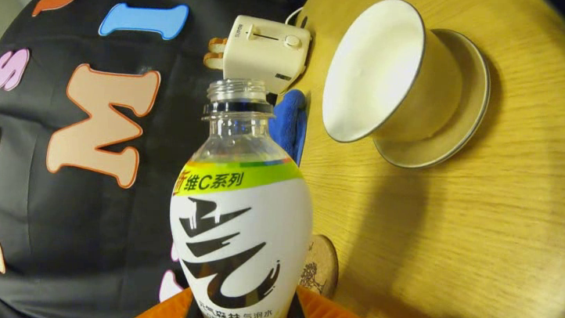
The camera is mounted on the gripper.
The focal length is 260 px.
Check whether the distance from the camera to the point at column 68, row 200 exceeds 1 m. No
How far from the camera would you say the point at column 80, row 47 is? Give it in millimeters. Roughly 549 mm
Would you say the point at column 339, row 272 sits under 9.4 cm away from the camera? No
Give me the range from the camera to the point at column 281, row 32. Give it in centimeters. Roughly 41.1 cm
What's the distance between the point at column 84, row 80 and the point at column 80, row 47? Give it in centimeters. Roughly 15.7 cm
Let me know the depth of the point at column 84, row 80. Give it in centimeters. Roughly 56.5 cm
